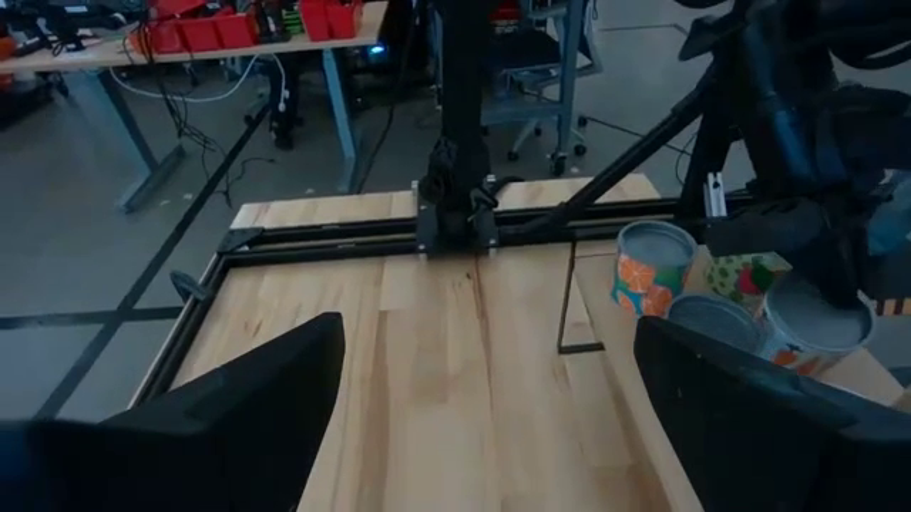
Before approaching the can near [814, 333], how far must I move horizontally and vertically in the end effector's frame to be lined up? right by 0.239 m, down by 0.102 m
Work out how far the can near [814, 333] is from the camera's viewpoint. 0.319 m
